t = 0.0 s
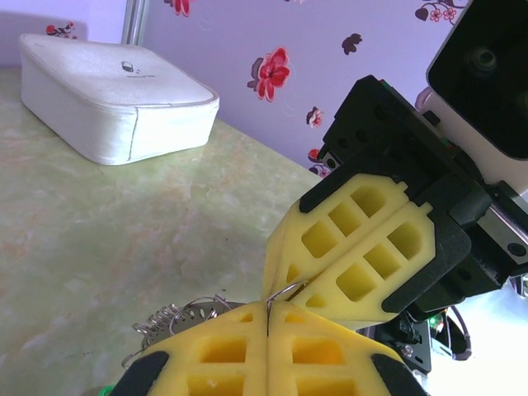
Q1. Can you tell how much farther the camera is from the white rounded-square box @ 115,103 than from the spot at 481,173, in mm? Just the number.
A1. 283

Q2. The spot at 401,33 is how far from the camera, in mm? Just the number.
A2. 611

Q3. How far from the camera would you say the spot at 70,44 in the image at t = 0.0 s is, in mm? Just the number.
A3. 504

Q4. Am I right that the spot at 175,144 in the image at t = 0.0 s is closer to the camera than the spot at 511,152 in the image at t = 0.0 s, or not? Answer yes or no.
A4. no

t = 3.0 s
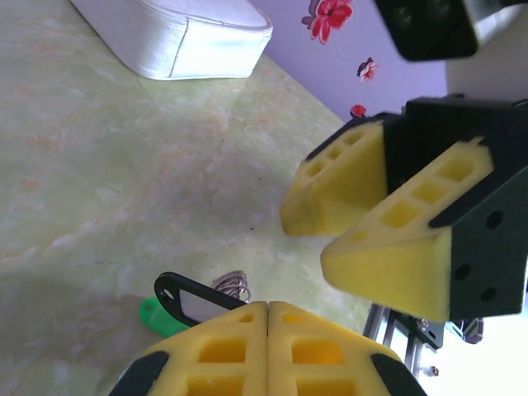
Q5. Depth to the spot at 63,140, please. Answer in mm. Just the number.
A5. 302

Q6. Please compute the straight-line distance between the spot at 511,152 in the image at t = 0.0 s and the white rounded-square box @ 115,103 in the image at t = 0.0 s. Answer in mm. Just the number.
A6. 431

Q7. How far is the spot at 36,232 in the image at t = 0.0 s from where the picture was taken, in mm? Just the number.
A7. 331

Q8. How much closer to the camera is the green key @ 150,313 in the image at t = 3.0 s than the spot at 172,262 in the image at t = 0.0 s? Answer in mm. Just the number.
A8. 125

